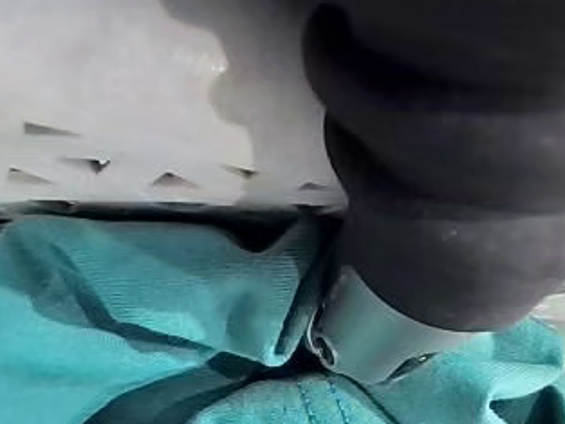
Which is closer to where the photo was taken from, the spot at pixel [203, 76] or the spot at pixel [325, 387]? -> the spot at pixel [203, 76]
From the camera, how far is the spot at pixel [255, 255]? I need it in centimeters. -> approx. 9.5 cm
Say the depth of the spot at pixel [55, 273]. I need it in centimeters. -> approx. 8.9 cm
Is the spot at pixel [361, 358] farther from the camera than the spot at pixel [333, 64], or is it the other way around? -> the spot at pixel [361, 358]
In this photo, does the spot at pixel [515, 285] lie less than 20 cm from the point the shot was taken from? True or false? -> true
